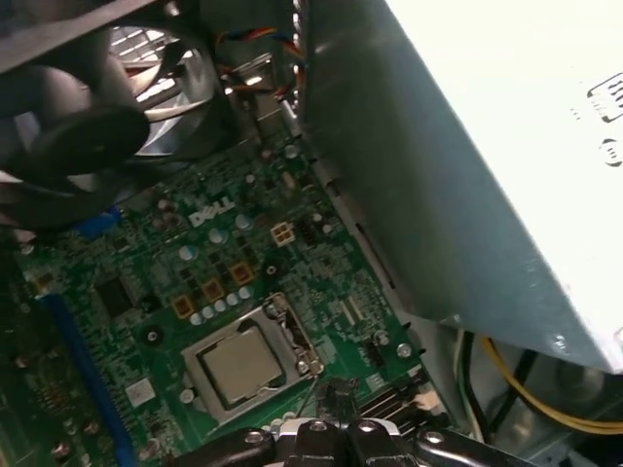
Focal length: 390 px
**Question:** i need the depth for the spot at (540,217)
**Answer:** 3.3 inches

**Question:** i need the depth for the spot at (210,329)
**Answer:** 8.4 inches

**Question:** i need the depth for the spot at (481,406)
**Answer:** 8.9 inches

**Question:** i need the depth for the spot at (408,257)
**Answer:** 7.0 inches

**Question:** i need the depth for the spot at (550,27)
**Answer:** 3.4 inches

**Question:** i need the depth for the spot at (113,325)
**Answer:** 8.3 inches

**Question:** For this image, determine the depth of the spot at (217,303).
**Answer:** 8.1 inches

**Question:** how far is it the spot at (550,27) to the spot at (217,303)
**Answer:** 7.0 inches

